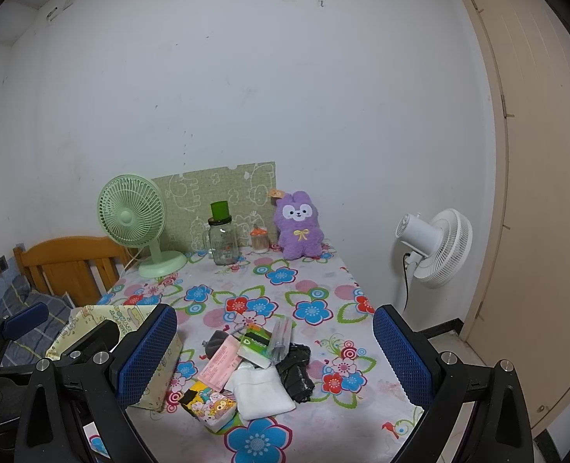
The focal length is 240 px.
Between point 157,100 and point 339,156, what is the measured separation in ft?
2.15

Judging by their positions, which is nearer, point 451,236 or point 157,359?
point 157,359

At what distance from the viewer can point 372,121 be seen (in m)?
0.74

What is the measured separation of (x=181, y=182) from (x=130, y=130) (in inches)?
11.42

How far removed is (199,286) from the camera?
59.1cm

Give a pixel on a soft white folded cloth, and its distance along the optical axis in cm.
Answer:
(262, 393), 26.7 cm

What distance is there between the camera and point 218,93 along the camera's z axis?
0.67m

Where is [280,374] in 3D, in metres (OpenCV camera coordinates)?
(-0.005, 0.208, 0.304)

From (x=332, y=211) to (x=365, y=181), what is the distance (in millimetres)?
161

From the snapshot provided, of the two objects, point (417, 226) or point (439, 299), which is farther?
point (439, 299)

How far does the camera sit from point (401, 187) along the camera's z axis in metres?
0.82

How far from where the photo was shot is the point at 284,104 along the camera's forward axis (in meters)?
0.70

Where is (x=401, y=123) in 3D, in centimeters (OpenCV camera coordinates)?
(43.1, -39.9, 74.2)

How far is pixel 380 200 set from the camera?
2.735ft

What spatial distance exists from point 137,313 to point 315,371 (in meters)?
0.31

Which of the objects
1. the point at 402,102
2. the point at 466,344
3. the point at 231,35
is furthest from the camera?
the point at 466,344

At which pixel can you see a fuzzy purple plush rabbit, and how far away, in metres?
[299,224], 0.710 metres

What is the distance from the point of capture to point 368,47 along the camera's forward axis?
0.64 m

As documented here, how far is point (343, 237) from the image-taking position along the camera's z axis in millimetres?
866
